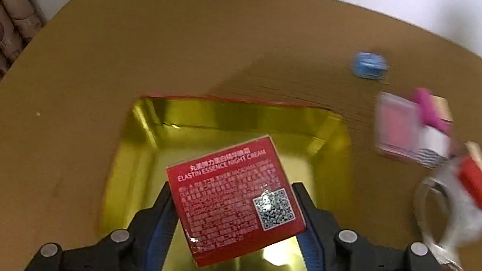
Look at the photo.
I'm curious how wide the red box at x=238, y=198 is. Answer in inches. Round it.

2 in

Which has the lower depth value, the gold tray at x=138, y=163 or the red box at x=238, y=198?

the red box

